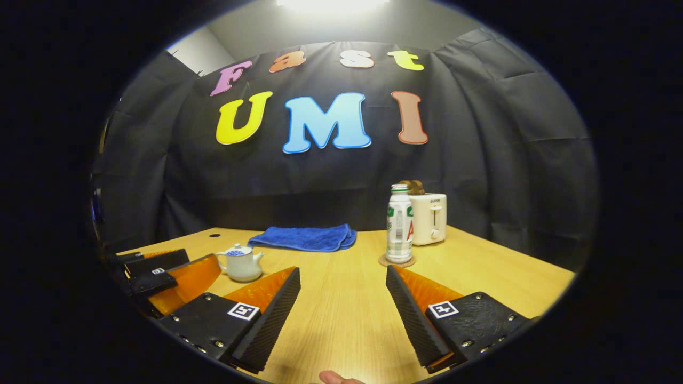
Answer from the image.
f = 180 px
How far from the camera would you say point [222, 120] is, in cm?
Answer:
Approx. 62.0 cm.
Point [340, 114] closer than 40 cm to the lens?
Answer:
No.
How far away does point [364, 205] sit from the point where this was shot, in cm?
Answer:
Approx. 66.8 cm.
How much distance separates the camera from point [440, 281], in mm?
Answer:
Approx. 254 mm.
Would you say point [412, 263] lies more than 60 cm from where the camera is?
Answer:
No.
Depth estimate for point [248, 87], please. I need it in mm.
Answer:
Approx. 635 mm.
